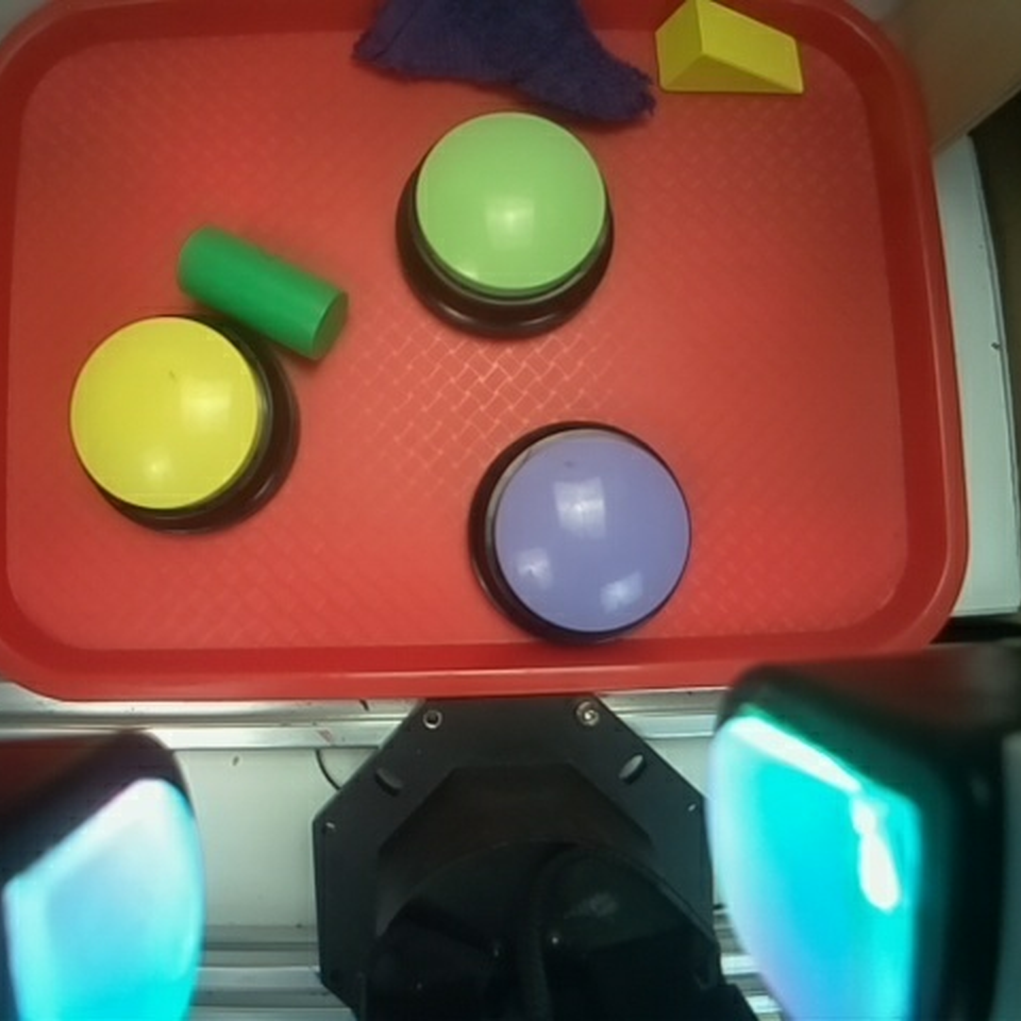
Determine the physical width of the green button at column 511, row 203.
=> Probably around 7.0 centimeters.
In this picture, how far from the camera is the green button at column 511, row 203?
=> Around 25.5 centimeters.
